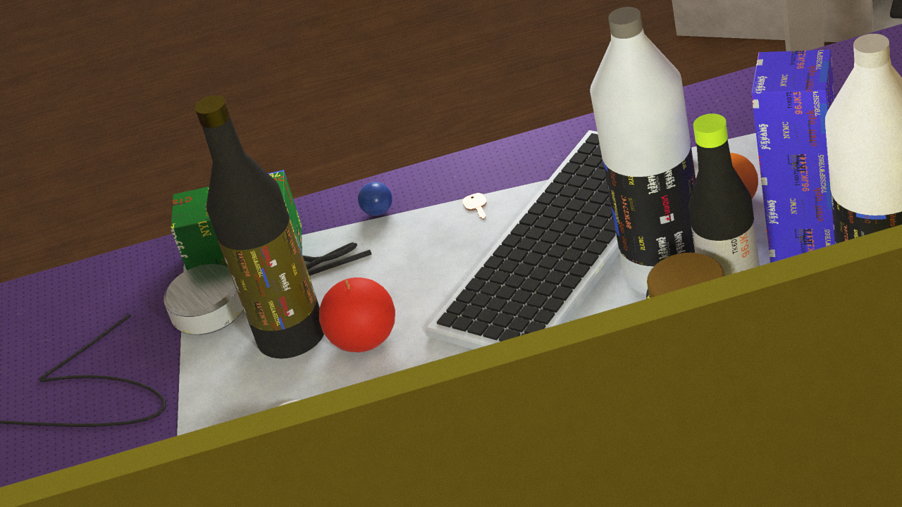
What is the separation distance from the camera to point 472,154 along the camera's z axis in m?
2.008

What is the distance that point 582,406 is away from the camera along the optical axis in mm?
1046

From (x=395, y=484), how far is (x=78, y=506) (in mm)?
191

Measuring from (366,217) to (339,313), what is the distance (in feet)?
0.813

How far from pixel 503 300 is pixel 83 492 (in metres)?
0.811

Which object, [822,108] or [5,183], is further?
[5,183]

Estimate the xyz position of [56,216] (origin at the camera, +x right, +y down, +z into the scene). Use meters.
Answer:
(-0.808, -0.076, 3.493)

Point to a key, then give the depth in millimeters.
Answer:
(476, 203), 1925 millimeters

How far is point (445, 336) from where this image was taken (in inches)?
68.93

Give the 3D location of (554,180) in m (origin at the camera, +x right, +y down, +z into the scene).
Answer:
(0.115, -0.081, 1.905)

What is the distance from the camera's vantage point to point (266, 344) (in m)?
1.785

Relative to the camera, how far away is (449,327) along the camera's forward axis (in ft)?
5.754

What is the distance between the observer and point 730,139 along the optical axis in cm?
192.7

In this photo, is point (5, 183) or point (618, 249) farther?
point (5, 183)

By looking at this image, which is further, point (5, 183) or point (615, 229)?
point (5, 183)

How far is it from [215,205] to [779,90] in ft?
1.828

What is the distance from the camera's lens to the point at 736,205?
5.244ft

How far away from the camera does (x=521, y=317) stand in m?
1.743
